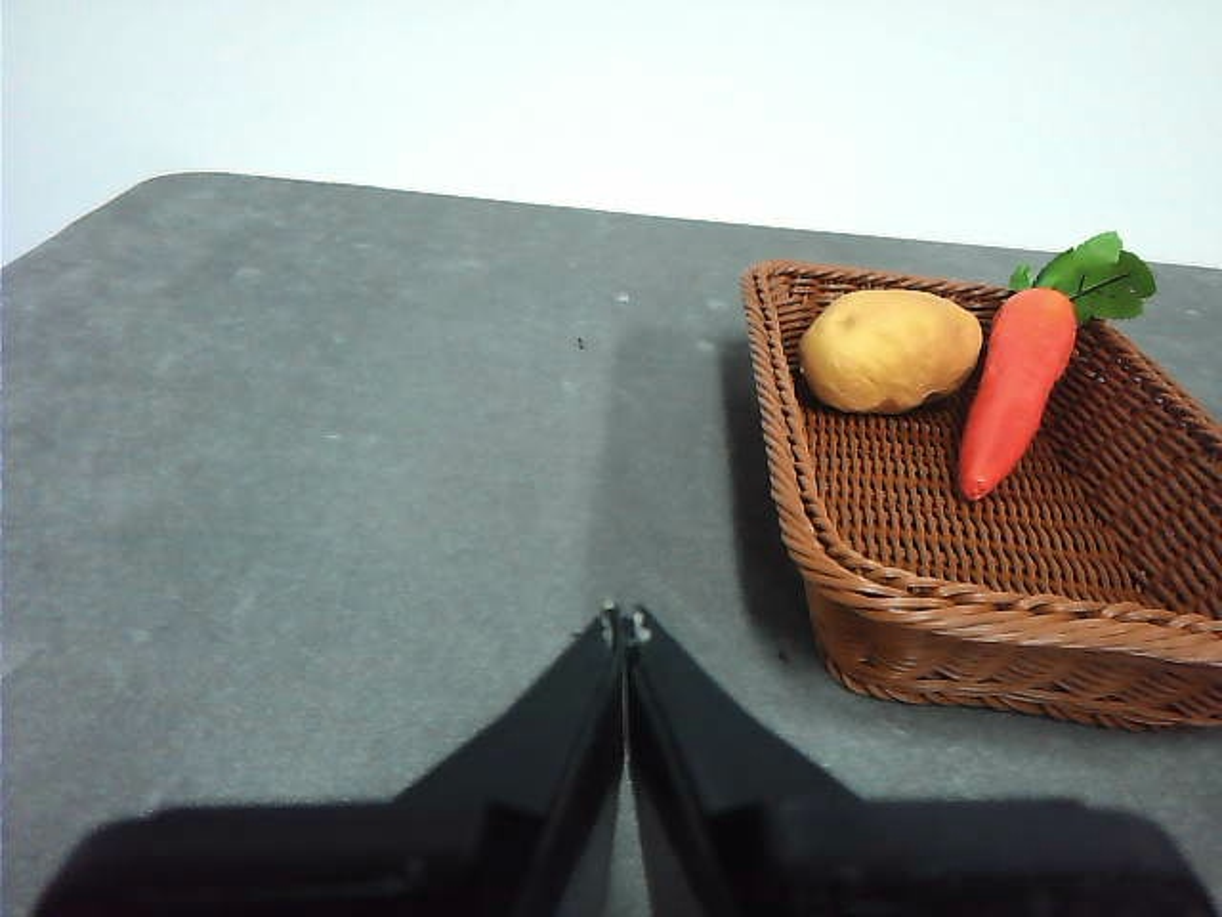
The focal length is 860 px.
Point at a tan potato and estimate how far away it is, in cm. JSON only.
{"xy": [884, 352], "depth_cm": 40.6}
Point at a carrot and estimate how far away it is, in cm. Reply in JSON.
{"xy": [1096, 277], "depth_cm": 43.4}
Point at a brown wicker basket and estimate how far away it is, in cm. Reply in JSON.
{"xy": [940, 583], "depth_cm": 24.1}
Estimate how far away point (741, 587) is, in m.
0.325
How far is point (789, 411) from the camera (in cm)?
33.3
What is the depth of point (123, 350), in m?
0.417
